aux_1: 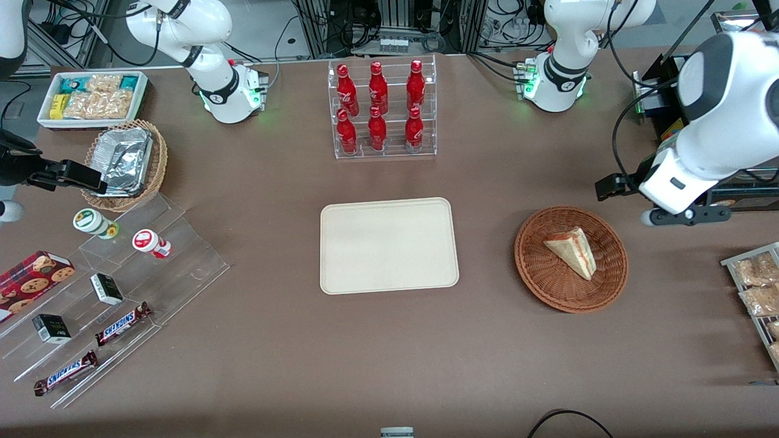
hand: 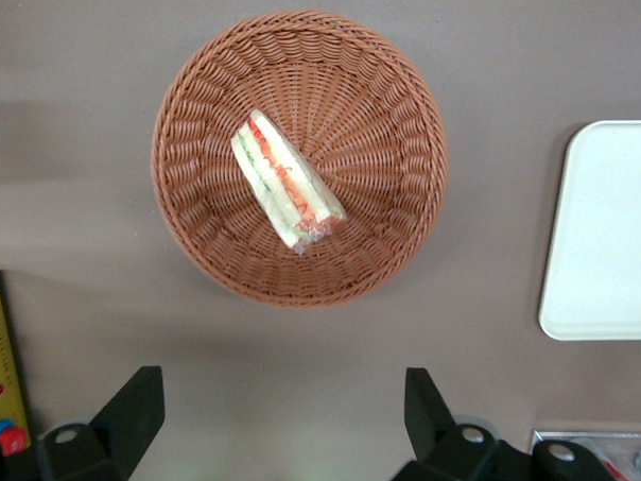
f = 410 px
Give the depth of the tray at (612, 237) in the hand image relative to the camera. About 48.4 cm
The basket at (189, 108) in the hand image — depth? About 40.4 cm
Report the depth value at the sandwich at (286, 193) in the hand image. About 36.1 cm
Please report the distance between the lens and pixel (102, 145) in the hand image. About 45.2 cm
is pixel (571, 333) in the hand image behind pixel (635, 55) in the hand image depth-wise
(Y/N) Y
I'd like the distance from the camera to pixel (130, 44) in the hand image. About 42.2 cm
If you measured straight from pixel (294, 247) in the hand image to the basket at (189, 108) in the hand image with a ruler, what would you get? About 18.2 cm
